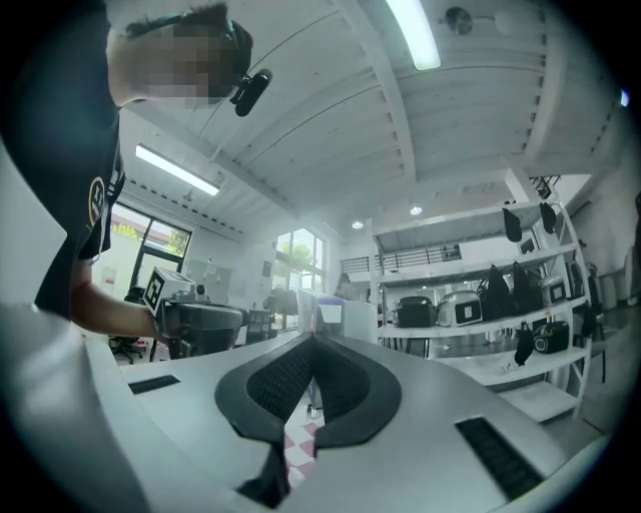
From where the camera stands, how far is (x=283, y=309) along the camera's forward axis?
4.15 m

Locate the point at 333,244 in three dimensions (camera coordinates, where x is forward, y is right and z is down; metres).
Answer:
(7.114, 0.621, -0.527)

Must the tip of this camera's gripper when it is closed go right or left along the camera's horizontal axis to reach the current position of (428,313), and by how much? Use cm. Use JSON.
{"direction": "right", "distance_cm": 83.8}

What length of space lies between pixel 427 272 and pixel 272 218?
277.2 centimetres

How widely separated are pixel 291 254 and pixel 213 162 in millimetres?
3912

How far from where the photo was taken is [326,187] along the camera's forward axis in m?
2.13

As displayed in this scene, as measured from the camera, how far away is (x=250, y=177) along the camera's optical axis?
5.990 ft

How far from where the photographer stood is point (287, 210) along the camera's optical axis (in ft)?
7.83

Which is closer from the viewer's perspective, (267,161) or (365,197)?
(267,161)

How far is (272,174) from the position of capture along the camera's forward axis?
189.5 cm

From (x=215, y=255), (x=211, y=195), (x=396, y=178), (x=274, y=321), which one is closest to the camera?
(x=396, y=178)

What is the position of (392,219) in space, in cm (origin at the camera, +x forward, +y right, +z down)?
(542.2, 277.5, -139.2)

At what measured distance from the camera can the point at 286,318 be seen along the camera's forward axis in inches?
171.49

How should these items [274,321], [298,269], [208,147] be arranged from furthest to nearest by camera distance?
[298,269], [274,321], [208,147]

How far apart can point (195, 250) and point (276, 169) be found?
2.44 metres

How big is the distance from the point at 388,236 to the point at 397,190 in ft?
3.19

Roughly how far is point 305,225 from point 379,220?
4019 mm

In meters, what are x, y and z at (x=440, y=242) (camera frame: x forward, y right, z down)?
(1.364, 1.280, -0.140)

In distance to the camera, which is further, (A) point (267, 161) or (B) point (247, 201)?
(B) point (247, 201)

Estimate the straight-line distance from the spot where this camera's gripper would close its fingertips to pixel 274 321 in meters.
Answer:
4.23

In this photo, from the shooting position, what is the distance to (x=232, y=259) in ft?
10.96

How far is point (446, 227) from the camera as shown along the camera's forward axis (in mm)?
1063

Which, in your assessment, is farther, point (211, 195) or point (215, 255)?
point (215, 255)

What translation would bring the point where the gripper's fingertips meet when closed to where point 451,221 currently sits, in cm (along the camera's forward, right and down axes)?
(85.9, 104.7, -32.4)

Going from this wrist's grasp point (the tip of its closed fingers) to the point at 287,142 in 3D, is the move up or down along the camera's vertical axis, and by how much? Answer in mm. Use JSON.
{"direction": "up", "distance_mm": 1316}

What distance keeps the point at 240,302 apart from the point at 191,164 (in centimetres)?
268.4

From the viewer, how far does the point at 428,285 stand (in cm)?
137.1
